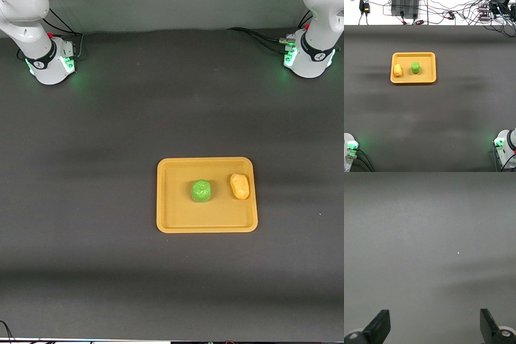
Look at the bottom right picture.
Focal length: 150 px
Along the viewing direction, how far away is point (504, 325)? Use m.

0.516 metres

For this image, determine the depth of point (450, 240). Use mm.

492 millimetres

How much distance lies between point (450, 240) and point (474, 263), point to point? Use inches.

4.3 inches

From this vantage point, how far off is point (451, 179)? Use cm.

46.6 centimetres

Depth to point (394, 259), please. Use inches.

20.3 inches

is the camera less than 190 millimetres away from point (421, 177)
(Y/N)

N

